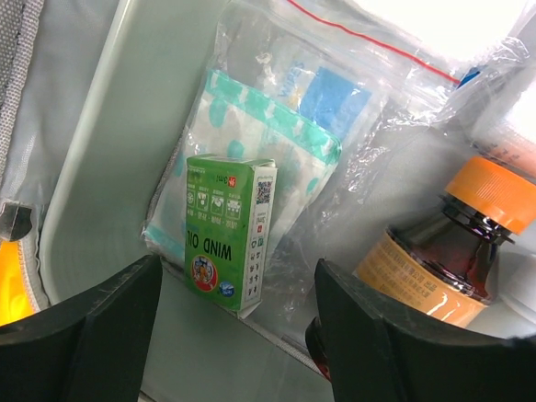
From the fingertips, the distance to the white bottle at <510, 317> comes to 0.103 meters.
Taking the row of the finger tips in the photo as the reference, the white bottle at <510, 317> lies below it.
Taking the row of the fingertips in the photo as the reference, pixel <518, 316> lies below it.
